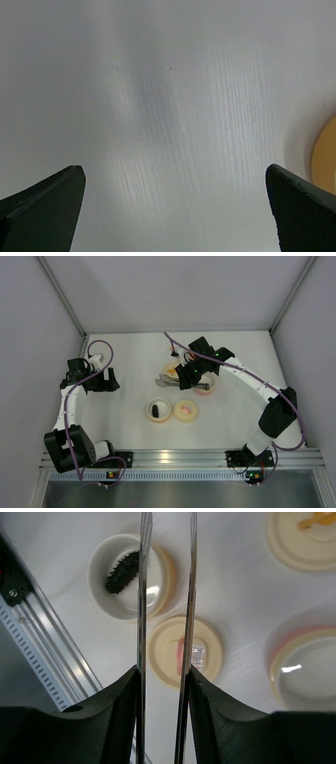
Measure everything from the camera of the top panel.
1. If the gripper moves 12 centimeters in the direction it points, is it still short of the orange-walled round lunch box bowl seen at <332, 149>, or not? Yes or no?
No
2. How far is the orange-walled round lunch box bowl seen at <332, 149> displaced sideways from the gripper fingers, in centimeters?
Right 14.4 centimeters
